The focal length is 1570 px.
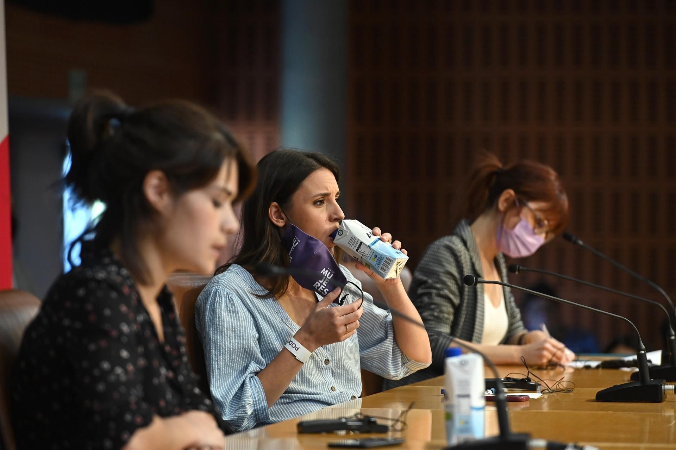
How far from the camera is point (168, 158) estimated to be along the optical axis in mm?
2891

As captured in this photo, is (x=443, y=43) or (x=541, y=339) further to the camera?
(x=443, y=43)

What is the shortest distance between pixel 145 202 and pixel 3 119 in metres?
2.42

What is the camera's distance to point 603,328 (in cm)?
1356

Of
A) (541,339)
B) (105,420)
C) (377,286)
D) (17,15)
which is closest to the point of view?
(105,420)

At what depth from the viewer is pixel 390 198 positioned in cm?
1432

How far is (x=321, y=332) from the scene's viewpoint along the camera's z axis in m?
4.27

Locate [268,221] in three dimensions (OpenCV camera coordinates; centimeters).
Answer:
(-22, -1, 489)

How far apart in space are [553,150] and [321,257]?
9.76 m

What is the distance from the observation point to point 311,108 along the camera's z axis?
1312 centimetres

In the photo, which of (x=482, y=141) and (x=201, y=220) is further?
(x=482, y=141)

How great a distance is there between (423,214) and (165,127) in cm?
1139

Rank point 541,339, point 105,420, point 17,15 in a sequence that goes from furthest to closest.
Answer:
point 17,15 → point 541,339 → point 105,420

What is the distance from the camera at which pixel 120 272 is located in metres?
2.86

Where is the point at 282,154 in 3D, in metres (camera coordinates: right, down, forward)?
(-0.18, -0.23, 5.05)

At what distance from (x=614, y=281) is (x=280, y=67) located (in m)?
3.61

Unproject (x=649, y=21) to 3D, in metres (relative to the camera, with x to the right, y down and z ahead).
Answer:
(2.76, -1.80, 13.87)

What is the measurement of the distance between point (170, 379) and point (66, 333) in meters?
0.49

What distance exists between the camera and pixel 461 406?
292 centimetres

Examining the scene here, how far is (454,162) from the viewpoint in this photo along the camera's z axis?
1427 cm

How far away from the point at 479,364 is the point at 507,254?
436 centimetres

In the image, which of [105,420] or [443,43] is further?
[443,43]

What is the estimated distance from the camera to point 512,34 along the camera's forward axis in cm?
1411
